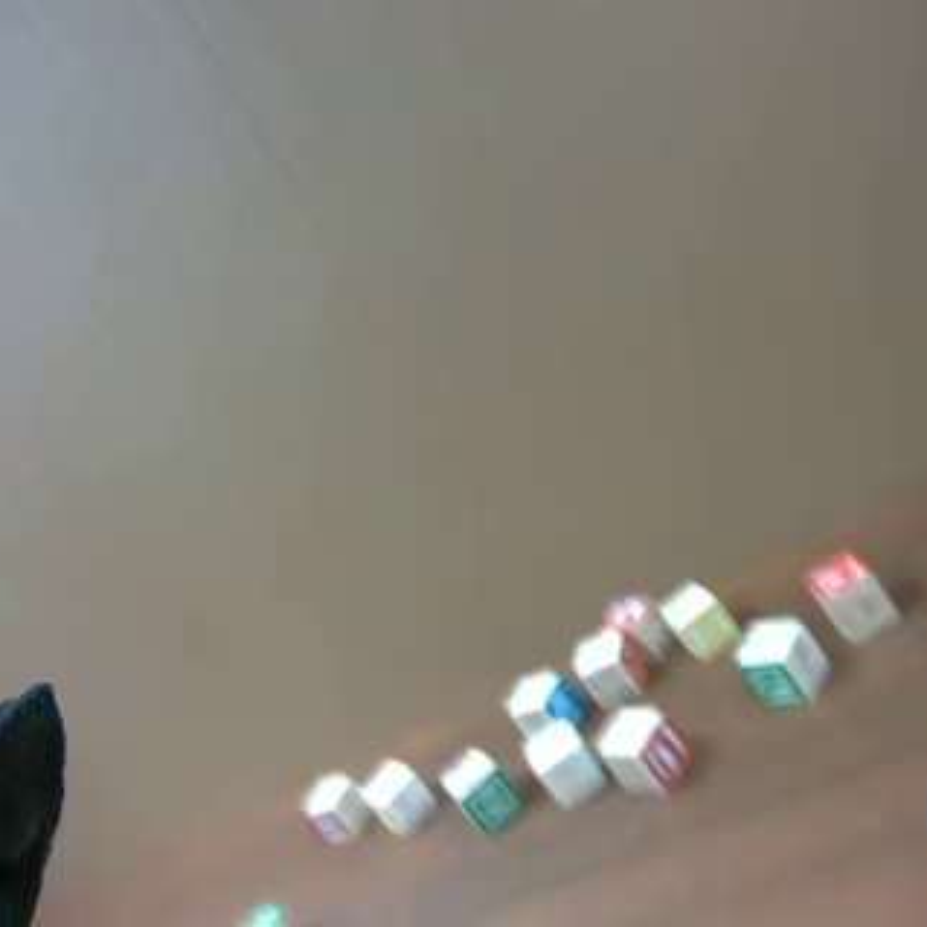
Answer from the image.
### In a mirrored copy of the camera image, which side of the red-faced cube located at [646, 757] would the green-faced cube located at [480, 786] appear on: right or left?
Right.

### Suppose the green-faced cube located at [480, 786] is pushed on its left side, camera view. Does it slide toward the red-faced cube located at [646, 757]?
Yes.

